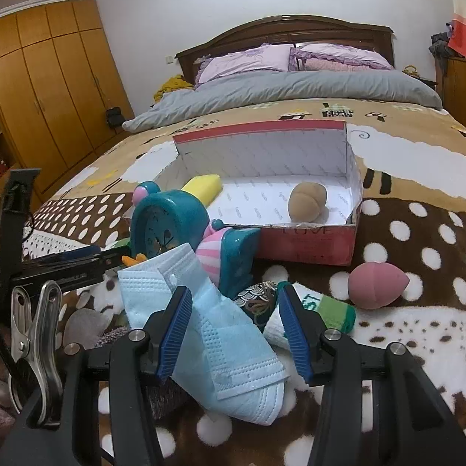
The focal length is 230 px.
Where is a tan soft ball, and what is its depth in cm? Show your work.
Position in the image: (307, 202)
Edges: (288, 202), (326, 202)
Size in the image = 326 - 288 = 38 px
True size ≈ 4.2 cm
Distance = focal length · true size / size in the image = 230 · 4.2 / 38 = 25.4 cm
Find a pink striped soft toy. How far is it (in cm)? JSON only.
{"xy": [211, 256], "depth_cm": 17.4}
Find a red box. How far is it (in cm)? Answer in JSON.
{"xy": [307, 249], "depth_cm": 20.1}
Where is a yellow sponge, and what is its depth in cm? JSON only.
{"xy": [203, 186], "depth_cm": 32.6}
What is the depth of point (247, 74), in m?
1.229
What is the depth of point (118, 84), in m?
2.123
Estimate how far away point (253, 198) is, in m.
0.315
